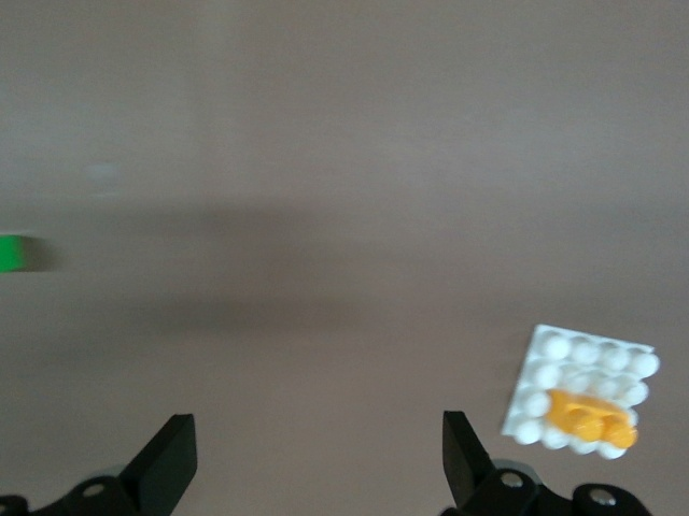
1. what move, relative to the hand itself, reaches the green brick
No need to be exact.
Should be 300 millimeters to the left, 60 millimeters up and 221 millimeters forward.
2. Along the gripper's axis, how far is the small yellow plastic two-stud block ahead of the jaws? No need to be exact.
Estimated 214 millimeters.
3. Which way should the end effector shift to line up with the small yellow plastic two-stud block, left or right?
Right for the small yellow plastic two-stud block.
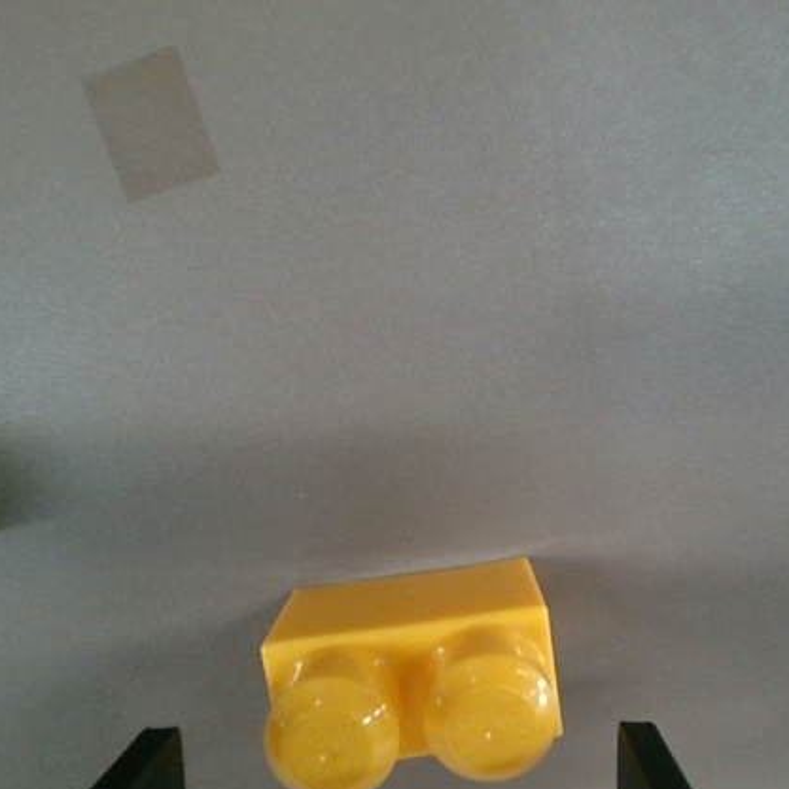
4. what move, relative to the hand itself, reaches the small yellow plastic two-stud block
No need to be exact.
Should be 3 millimeters to the left, 18 millimeters up and 6 millimeters back.
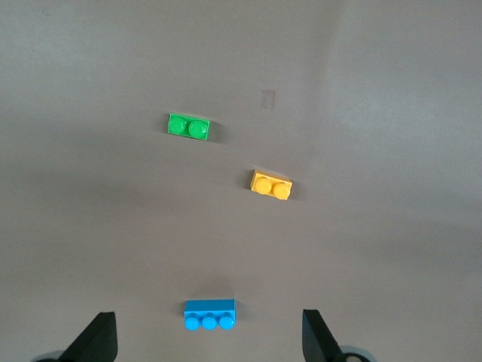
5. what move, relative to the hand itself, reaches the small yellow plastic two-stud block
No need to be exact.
Should be 68 millimeters to the right, 54 millimeters up and 353 millimeters forward.
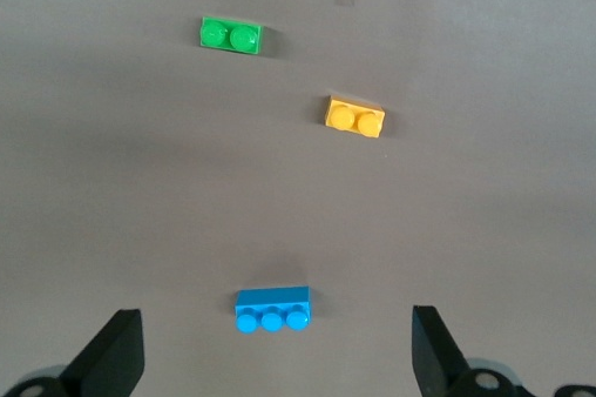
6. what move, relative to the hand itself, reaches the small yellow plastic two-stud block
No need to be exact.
Should be 51 millimeters to the right, 63 millimeters up and 352 millimeters forward.
